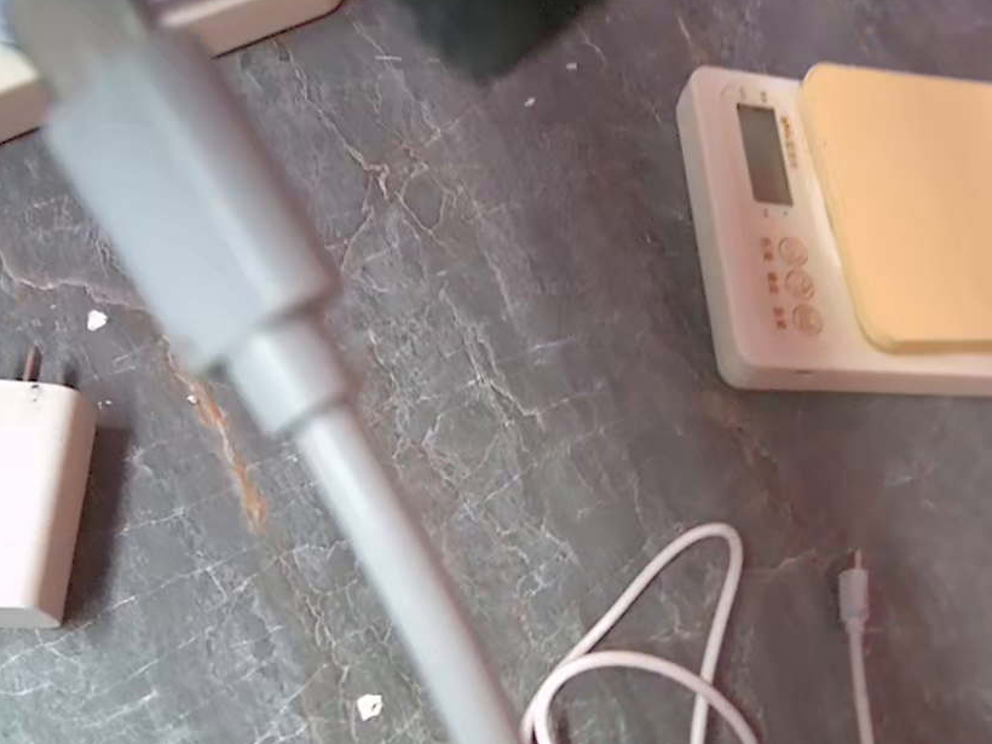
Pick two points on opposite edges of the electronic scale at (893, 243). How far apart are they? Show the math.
Actual span ≈ 13.7 cm
Opposite edges: (892, 392), (903, 74)
Span in pixels = √((903 − 892)² + (392 − 74)²) = 318 px
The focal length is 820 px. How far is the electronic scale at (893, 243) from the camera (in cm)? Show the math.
Depth = focal length × actual span / span in pixels = 820 × 13.7 / 318 = 35.3 cm
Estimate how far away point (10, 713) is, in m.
0.217
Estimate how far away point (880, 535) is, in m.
0.316
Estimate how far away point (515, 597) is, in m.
0.267
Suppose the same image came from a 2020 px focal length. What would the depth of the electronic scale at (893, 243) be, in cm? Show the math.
Depth = focal length × actual span / span in pixels = 2020 × 13.7 / 318 = 87.0 cm
